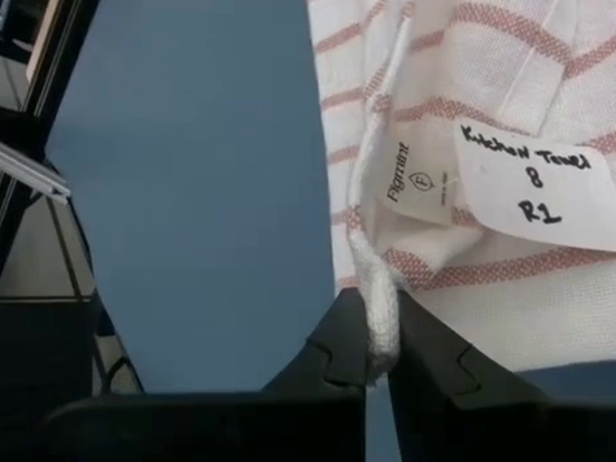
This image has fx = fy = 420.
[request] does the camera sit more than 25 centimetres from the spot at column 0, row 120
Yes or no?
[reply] yes
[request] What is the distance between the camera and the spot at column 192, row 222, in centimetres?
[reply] 30.1 centimetres
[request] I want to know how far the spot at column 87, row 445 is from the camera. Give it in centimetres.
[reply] 3.7 centimetres
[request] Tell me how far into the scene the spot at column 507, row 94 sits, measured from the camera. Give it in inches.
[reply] 5.4 inches
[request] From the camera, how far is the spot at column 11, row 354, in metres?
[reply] 1.934 metres
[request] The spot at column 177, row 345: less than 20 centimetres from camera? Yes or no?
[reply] no
